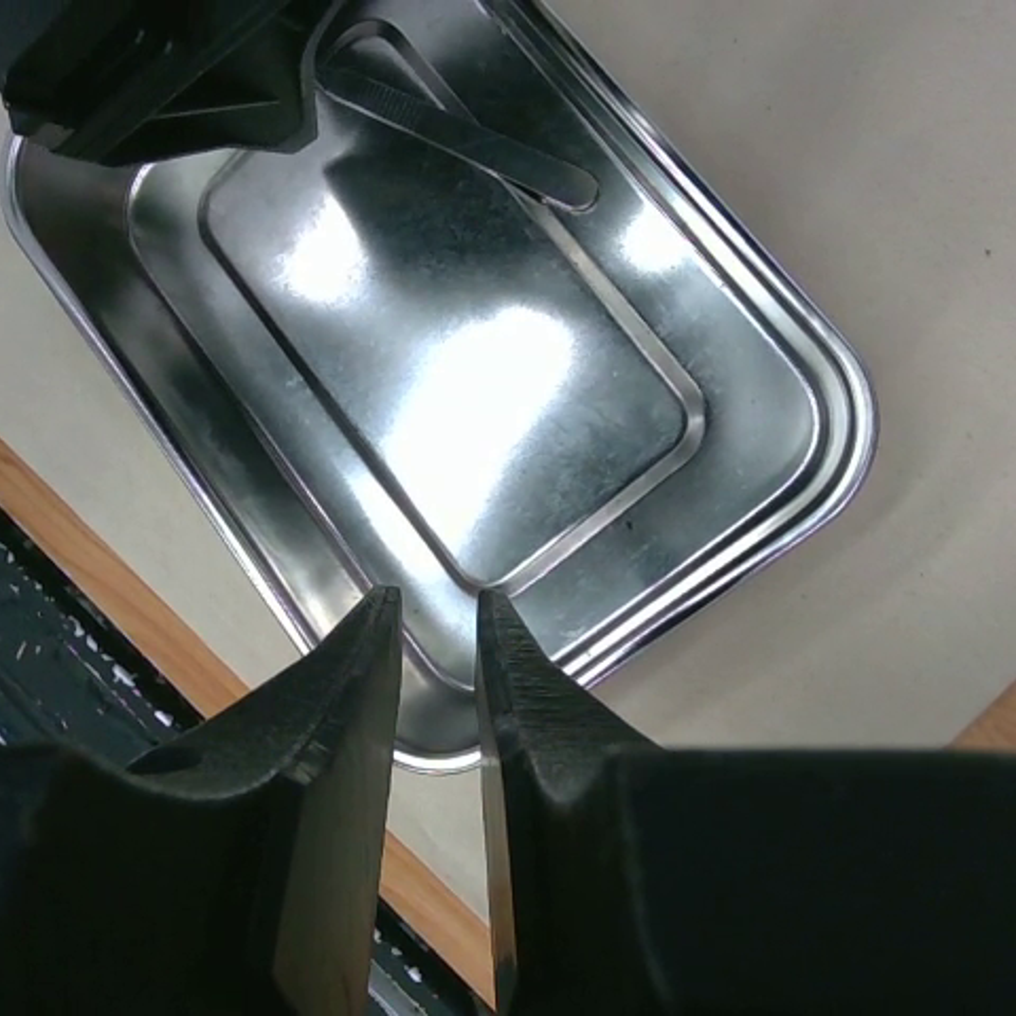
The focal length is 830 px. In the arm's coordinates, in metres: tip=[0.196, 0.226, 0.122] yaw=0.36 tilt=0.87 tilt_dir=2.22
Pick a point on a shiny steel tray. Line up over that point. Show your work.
Shiny steel tray: pixel (424, 379)
Spot straight below the gripper: (560, 555)
Offset right in the picture ~ -0.044 m
Offset up in the picture ~ 0.054 m
Picture right, in the arm's axes = (cos(yaw), sin(yaw)) = (cos(0.36), sin(0.36)) = (0.936, 0.352)
Picture up, in the arm's axes = (-sin(yaw), cos(yaw)) = (-0.352, 0.936)
Move = offset right * picture right + offset up * picture up = -0.044 * (0.936, 0.352) + 0.054 * (-0.352, 0.936) = (-0.060, 0.035) m
Target = tip + move = (0.196, 0.226) + (-0.060, 0.035) = (0.136, 0.261) m
Length of the move = sqrt((-0.060)**2 + 0.035**2) = 0.069 m
Lined up before moving (within 0.02 m)? 0.069 >= 0.02, so no
